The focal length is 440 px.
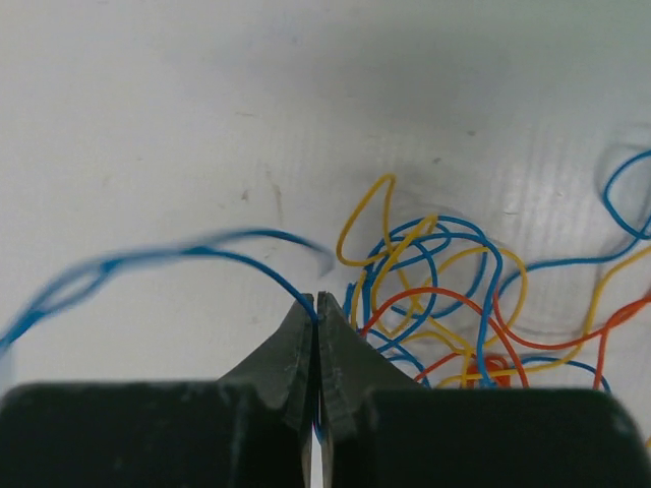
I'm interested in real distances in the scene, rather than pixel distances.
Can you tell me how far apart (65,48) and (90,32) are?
0.017 m

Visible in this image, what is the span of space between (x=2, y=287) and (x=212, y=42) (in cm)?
20.0

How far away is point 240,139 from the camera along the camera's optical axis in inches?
8.05

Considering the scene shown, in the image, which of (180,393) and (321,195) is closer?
(180,393)

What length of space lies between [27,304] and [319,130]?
0.209 metres

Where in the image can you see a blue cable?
(102,268)

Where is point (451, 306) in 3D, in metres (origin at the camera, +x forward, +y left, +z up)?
(0.193, -0.055, -0.027)

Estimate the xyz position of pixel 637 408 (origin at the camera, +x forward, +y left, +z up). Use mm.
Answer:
(180, -129, -68)

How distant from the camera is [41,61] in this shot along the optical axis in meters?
0.225

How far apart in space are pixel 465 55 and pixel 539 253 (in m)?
0.085

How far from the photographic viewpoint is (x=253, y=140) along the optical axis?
203mm

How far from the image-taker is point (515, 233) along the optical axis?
18.0 cm

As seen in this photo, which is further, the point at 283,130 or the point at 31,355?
the point at 31,355

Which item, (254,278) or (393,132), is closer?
(393,132)

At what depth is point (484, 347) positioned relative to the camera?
192mm

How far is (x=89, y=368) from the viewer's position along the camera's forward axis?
0.848 ft

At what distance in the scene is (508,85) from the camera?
0.170 metres

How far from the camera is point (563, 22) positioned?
16.2 cm
